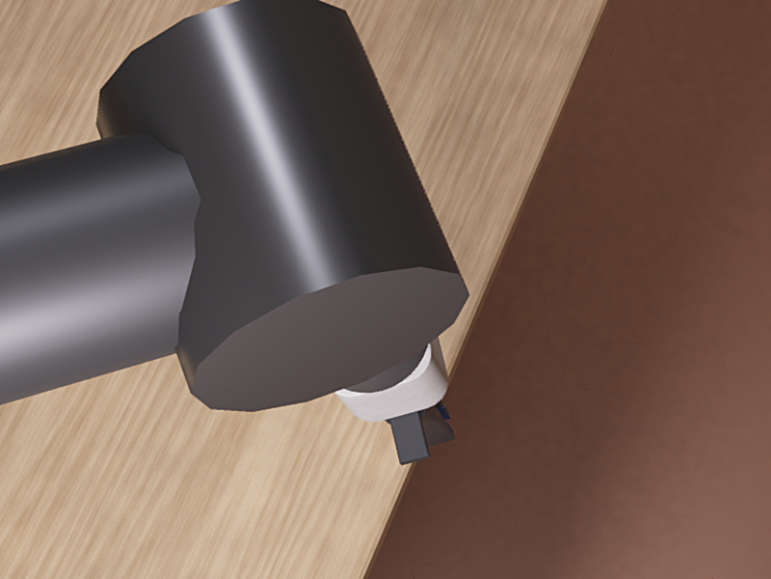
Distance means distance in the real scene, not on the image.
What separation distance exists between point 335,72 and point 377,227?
56 millimetres

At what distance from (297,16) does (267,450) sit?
0.456 metres

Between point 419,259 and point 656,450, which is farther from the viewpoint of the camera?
point 656,450

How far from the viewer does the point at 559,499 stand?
1647 mm

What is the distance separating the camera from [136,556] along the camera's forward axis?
93.1cm

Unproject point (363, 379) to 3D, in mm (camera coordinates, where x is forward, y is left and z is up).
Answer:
(577, 7, -31)

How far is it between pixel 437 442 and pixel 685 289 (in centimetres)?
94.5

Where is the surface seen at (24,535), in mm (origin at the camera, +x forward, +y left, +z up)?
(935, 199, -135)

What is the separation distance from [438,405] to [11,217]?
1.164 ft

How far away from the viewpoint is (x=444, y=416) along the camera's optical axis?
838 mm

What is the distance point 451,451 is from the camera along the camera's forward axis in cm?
166.5

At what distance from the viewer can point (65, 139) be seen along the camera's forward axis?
1.031 m

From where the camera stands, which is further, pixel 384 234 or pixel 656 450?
pixel 656 450

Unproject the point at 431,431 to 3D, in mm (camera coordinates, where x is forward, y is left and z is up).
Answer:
(810, -22, -68)

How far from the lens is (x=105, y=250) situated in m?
0.505

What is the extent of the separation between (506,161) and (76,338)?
0.553 m

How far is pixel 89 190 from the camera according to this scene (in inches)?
20.07

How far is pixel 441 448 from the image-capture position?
166.6 centimetres

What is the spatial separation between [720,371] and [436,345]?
1042 millimetres

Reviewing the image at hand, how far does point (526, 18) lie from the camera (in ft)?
3.503
